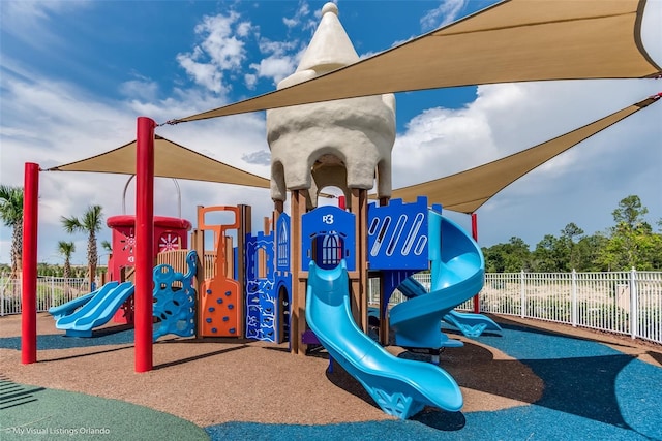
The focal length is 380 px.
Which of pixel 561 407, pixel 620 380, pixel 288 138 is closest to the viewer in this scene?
pixel 561 407

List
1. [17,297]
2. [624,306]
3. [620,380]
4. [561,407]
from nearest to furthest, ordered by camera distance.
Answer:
[561,407] < [620,380] < [624,306] < [17,297]

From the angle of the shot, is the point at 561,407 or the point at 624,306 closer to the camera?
the point at 561,407

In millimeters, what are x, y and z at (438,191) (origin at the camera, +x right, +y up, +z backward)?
(3340, 903, -11875)

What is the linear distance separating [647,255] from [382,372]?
24833 millimetres

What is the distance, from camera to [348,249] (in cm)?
723

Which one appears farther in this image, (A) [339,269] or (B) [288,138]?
(B) [288,138]

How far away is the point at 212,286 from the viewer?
923 cm

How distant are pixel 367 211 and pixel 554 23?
4.36m

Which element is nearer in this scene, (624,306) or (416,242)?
(416,242)

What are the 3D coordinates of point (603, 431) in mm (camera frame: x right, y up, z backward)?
(2925, -2265, -4086)

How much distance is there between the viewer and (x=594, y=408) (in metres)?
4.75

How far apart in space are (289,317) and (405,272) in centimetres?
300

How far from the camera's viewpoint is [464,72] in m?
4.59

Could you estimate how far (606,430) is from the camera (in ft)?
13.5

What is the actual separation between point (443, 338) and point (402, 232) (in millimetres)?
2359

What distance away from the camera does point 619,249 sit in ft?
75.3

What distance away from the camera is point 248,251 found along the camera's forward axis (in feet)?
30.9

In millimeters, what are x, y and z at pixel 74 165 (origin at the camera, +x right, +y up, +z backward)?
(-5574, 1194, -8289)

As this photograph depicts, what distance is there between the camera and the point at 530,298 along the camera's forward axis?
12859 mm

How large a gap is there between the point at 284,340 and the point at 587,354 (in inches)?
248

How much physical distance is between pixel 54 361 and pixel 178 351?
82.8 inches

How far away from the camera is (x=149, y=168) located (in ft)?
20.5
